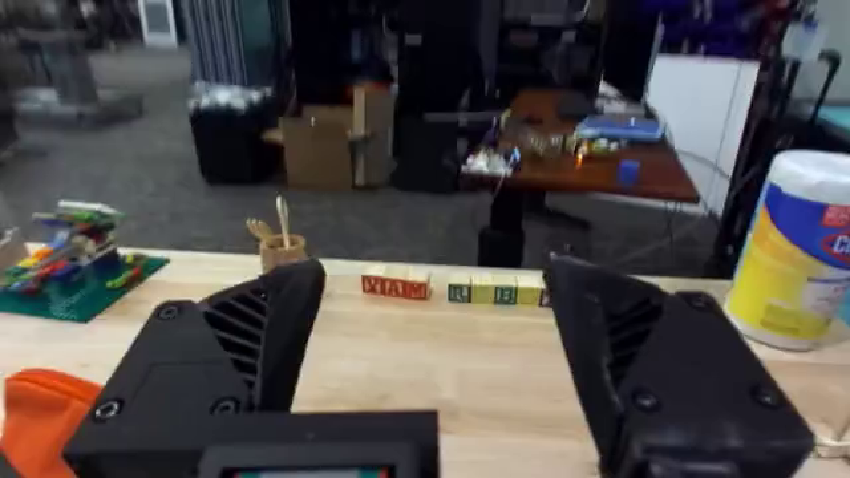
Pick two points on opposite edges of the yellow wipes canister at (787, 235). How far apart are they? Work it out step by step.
Physical size ≈ 22.9 cm
Endpoints: (787, 150), (787, 349)
Apparent size = 349 − 150 = 199 px
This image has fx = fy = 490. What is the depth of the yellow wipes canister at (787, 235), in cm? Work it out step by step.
Distance from the camera = focal length × physical size / apparent size = 490 × 22.9 / 199 = 56.4 cm
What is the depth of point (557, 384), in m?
0.512
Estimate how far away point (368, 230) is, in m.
2.811
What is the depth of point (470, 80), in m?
3.444
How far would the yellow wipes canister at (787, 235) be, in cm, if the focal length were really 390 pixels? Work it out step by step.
Distance from the camera = focal length × physical size / apparent size = 390 × 22.9 / 199 = 44.9 cm
